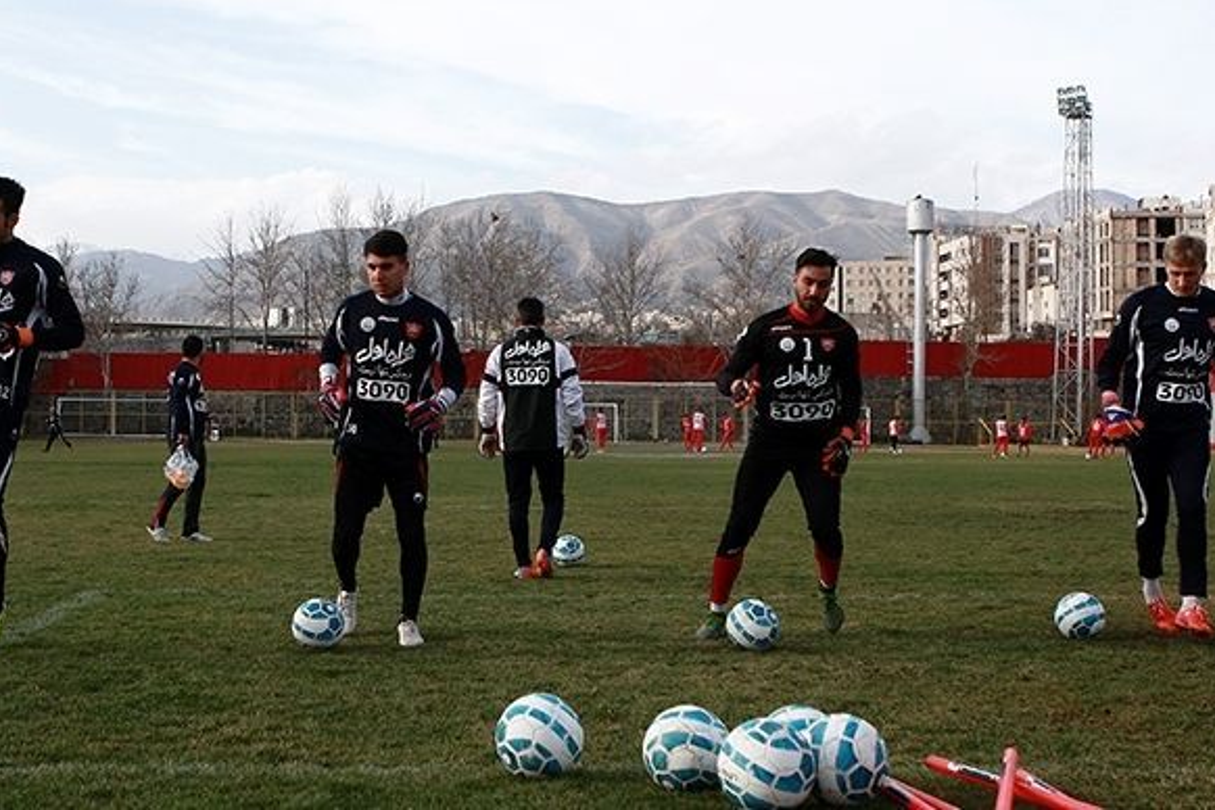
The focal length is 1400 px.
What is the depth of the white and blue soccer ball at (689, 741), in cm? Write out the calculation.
Endpoints: (684, 704), (684, 790)
Actual size ≈ 29.1 cm
Size in pixels = 790 - 704 = 86 px
Depth = focal length * actual size / size in pixels = 1400 * 29.1 / 86 = 473.7 cm
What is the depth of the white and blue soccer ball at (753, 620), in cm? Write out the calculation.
Endpoints: (725, 623), (780, 623)
Actual size ≈ 29.3 cm
Size in pixels = 780 - 725 = 55 px
Depth = focal length * actual size / size in pixels = 1400 * 29.3 / 55 = 745.8 cm
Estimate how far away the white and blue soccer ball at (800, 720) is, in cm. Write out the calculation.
Endpoints: (769, 713), (810, 738)
Actual size ≈ 16.1 cm
Size in pixels = sqrt((810 - 769)^2 + (738 - 713)^2) = 48 px
Depth = focal length * actual size / size in pixels = 1400 * 16.1 / 48 = 469.6 cm
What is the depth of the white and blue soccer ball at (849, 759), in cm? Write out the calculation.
Endpoints: (848, 713), (848, 804)
Actual size ≈ 29.7 cm
Size in pixels = 804 - 713 = 91 px
Depth = focal length * actual size / size in pixels = 1400 * 29.7 / 91 = 456.9 cm
